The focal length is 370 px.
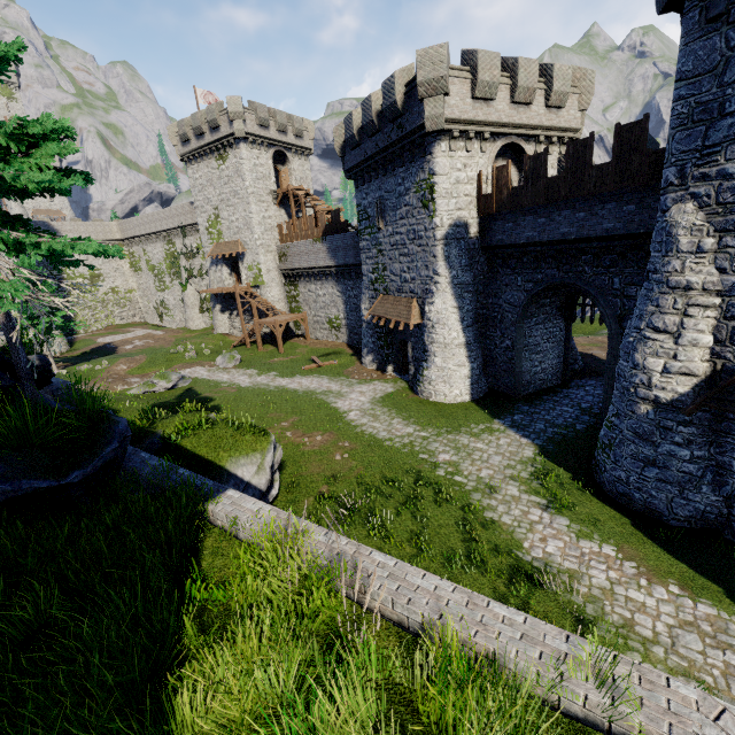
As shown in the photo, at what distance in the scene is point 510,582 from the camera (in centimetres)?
969

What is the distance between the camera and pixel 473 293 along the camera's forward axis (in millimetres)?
20906

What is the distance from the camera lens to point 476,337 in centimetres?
2164

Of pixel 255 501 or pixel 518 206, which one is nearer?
pixel 255 501

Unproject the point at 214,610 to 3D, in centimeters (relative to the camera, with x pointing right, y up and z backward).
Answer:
(-175, -277, -419)

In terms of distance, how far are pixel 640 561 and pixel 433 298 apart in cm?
1444

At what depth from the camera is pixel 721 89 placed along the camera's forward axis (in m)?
8.82

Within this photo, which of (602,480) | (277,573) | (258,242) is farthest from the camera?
(258,242)

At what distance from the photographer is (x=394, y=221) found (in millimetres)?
22609

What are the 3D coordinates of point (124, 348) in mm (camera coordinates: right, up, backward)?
(-29618, 2311, -44812)

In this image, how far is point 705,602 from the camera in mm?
8648

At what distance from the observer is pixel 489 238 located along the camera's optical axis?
19766mm

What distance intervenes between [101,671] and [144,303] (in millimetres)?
68380

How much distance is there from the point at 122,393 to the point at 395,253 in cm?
2359

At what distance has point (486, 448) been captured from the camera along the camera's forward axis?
53.0 ft

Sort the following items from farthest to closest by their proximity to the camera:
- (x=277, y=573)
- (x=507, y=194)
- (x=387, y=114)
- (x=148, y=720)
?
(x=387, y=114), (x=507, y=194), (x=277, y=573), (x=148, y=720)

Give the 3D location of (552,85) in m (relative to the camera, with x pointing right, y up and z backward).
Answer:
(9.62, 14.62, -19.06)

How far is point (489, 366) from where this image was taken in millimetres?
22547

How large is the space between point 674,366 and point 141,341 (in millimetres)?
53495

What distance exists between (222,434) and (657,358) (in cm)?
1340

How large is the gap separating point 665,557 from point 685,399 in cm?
440

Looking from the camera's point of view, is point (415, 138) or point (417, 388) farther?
point (417, 388)

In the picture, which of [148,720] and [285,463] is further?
[285,463]
